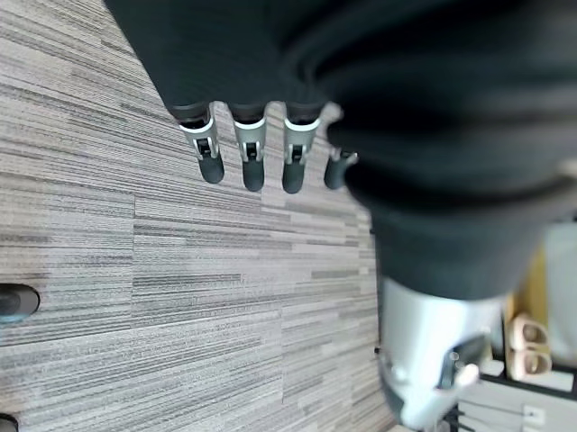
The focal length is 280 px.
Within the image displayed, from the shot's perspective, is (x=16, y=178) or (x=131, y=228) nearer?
(x=16, y=178)

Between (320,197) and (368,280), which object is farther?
(368,280)

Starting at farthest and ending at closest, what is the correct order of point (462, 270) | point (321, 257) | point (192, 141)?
1. point (321, 257)
2. point (192, 141)
3. point (462, 270)

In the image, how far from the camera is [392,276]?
0.077m

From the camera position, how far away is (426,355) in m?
0.084

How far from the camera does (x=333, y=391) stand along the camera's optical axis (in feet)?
3.425

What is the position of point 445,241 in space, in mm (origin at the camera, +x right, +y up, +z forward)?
(32, -2, 61)

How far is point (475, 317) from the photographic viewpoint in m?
0.074

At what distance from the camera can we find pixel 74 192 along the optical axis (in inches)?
21.58

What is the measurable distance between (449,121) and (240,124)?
0.335 ft

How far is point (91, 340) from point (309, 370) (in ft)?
2.163

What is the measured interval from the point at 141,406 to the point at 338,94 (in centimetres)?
76.5

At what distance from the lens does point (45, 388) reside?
506mm

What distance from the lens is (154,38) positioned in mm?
67

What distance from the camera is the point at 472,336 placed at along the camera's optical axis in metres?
0.078

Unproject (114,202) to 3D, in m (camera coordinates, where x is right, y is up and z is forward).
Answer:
(-0.378, 0.064, 0.594)

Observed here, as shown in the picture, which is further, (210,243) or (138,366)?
(210,243)

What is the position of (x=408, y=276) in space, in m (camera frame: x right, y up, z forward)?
(0.029, -0.011, 0.073)

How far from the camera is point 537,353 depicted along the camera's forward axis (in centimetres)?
101.7

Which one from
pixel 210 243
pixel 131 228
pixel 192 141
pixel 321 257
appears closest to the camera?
pixel 192 141

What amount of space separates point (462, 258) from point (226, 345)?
31.07 inches

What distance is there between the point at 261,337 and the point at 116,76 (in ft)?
2.440
